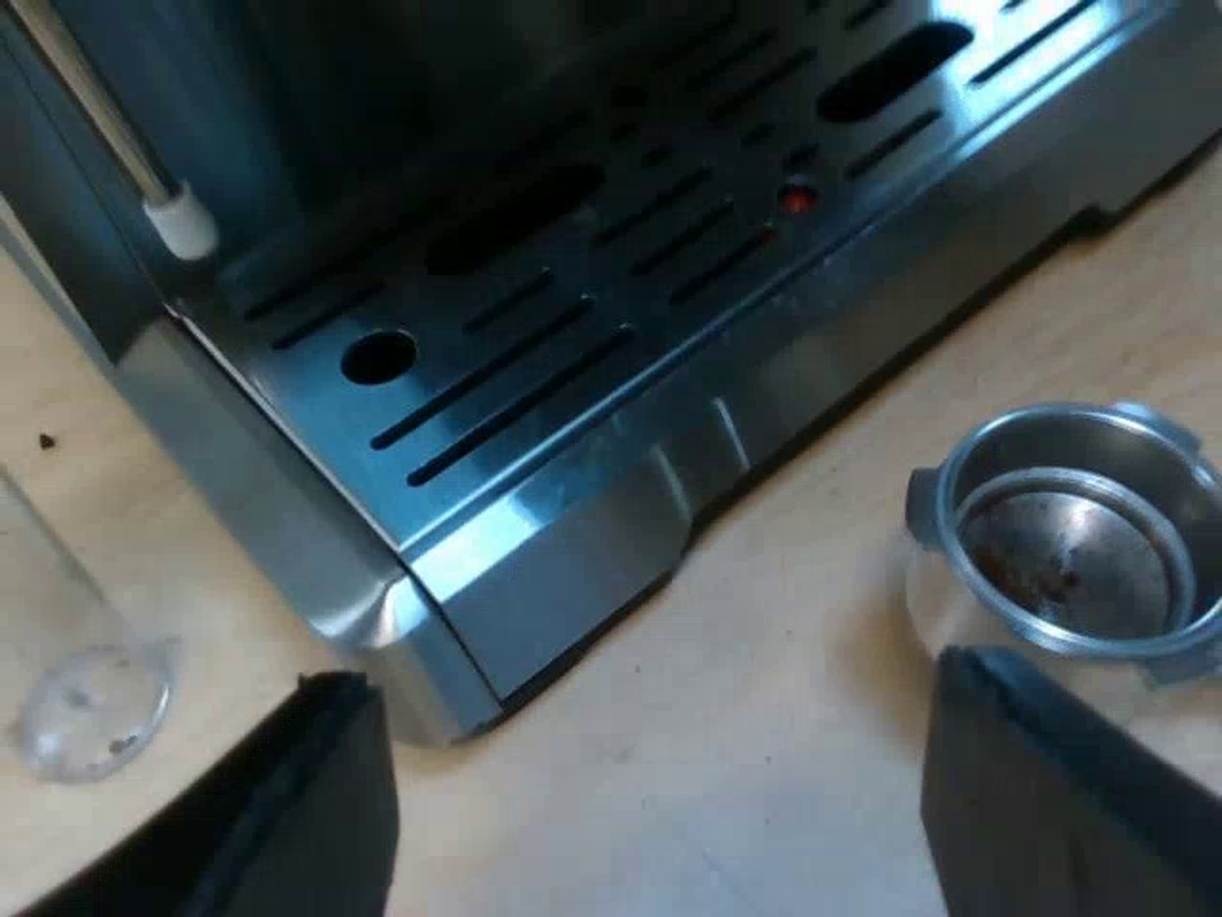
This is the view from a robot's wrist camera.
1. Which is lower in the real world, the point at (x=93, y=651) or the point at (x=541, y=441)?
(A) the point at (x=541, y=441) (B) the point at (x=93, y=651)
(B) the point at (x=93, y=651)
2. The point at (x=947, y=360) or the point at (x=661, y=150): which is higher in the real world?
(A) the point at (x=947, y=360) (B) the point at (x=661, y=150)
(B) the point at (x=661, y=150)
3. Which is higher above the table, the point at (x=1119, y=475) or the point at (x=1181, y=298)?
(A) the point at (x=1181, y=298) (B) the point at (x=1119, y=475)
(B) the point at (x=1119, y=475)
